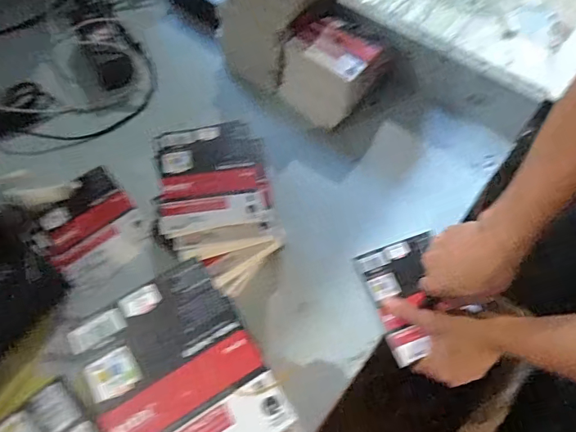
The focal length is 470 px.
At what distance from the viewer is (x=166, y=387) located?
0.29m

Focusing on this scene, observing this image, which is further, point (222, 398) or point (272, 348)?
point (272, 348)

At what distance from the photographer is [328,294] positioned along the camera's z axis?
53.6cm

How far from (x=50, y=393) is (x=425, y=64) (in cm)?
56.0

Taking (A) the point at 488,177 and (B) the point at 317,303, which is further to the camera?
(A) the point at 488,177

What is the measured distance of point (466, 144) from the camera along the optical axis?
635 mm

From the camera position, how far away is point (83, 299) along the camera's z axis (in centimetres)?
52.8

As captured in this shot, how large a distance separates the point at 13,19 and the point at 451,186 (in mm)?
697

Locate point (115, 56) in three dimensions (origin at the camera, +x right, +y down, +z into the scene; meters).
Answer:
(-0.242, -0.223, 0.656)

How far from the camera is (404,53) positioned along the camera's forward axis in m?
0.62

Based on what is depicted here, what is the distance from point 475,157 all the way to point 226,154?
336mm

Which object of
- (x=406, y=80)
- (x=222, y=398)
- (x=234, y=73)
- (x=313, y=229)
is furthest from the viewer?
(x=234, y=73)

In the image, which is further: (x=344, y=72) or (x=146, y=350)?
(x=344, y=72)

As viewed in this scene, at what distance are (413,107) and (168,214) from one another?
1.212ft

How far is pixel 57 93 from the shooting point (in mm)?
663

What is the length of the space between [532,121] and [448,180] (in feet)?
0.40

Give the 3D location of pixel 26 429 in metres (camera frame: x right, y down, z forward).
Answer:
(-0.178, 0.145, 0.316)

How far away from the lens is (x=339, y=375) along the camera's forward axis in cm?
49.7

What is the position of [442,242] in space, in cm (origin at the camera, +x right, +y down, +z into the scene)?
(14.6, 2.5, 45.0)

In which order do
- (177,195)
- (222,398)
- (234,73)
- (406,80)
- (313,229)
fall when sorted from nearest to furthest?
(222,398) < (177,195) < (313,229) < (406,80) < (234,73)

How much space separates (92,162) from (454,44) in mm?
502

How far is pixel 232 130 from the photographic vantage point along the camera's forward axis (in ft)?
1.73

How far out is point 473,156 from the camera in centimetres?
62.8
